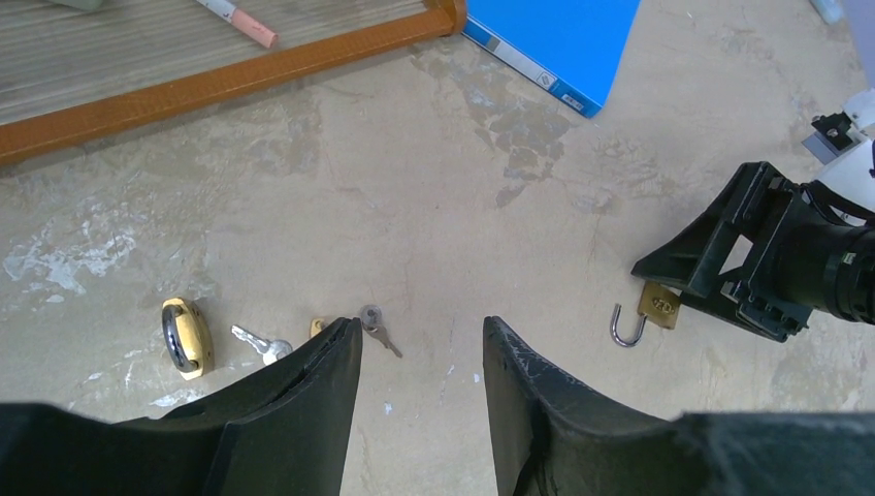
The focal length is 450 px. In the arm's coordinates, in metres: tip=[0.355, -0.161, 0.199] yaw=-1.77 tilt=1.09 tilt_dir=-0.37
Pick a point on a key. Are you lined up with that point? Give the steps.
Key: pixel (371, 314)
Spot straight below the gripper: (352, 344)
Error right in the image ≈ 0.013 m
Error up in the image ≈ 0.022 m
Image right, in the arm's axes = (cos(yaw), sin(yaw)) = (cos(-1.77), sin(-1.77)) = (-0.198, -0.980)
Image up, in the arm's axes = (-sin(yaw), cos(yaw)) = (0.980, -0.198)
Move = error right * image right + error up * image up = 0.013 * (-0.198, -0.980) + 0.022 * (0.980, -0.198) = (0.019, -0.017) m
Target = tip + move = (0.355, -0.161) + (0.019, -0.017) = (0.374, -0.178) m
Length of the move = sqrt(0.019^2 + (-0.017)^2) = 0.025 m
Lined up (within 0.02 m)? 0.025 >= 0.02, so no
